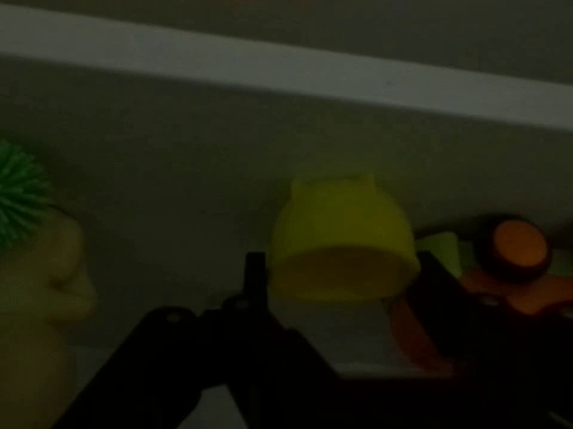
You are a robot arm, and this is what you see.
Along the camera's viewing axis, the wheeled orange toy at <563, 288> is 188 mm out.
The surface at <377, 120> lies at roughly 141 mm from the camera.
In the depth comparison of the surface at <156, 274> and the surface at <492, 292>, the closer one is the surface at <492, 292>.
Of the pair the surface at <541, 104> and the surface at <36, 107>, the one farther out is the surface at <541, 104>.
